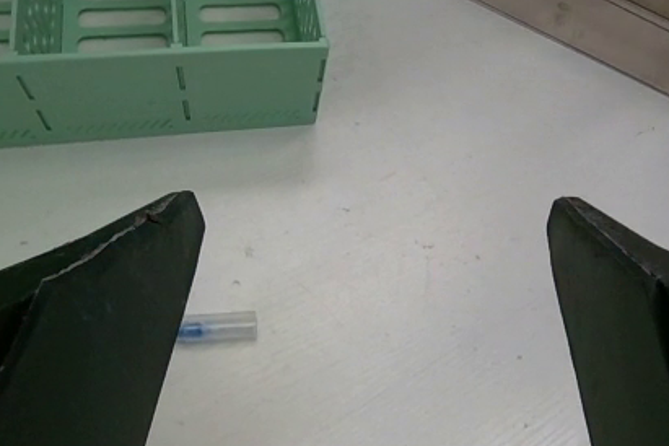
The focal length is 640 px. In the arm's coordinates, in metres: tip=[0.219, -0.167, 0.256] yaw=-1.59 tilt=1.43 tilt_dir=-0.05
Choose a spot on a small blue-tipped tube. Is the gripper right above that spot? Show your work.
Small blue-tipped tube: pixel (217, 324)
Spot straight below the gripper: (294, 390)
Offset right in the image: about -0.047 m
Offset up in the image: about 0.033 m
Image right, in the arm's axes = (cos(yaw), sin(yaw)) = (cos(-1.59), sin(-1.59)) = (-0.019, -1.000)
Image up, in the arm's axes = (-sin(yaw), cos(yaw)) = (1.000, -0.019)
Move = offset right * image right + offset up * image up = -0.047 * (-0.019, -1.000) + 0.033 * (1.000, -0.019) = (0.034, 0.046) m
Target = tip + move = (0.219, -0.167) + (0.034, 0.046) = (0.253, -0.121) m
Length of the move = sqrt(0.034^2 + 0.046^2) = 0.057 m
Lined up (within 0.02 m)? 0.057 >= 0.02, so no
